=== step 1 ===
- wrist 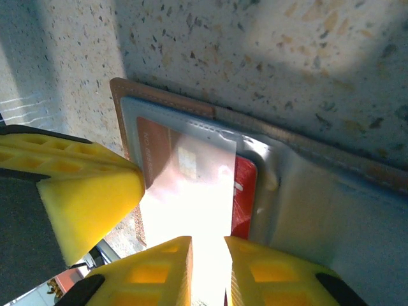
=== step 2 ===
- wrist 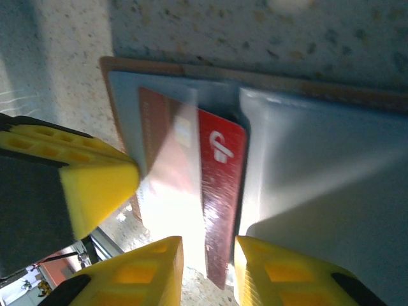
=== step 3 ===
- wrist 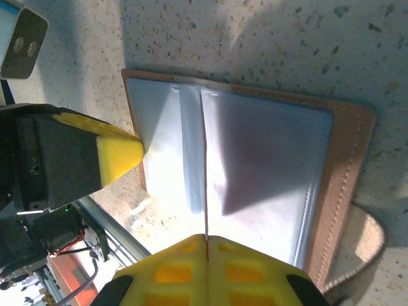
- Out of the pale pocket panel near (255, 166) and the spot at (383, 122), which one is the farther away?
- The pale pocket panel near (255, 166).
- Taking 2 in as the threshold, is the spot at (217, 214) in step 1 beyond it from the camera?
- Yes.
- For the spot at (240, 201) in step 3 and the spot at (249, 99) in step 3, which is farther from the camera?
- The spot at (240, 201) in step 3.
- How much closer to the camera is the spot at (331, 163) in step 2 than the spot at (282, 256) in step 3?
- 2.6 in.
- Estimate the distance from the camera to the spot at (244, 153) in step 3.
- Around 5.0 in.
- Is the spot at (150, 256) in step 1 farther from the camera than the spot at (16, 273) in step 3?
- No.
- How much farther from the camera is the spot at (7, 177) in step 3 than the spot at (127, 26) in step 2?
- 1.6 in.
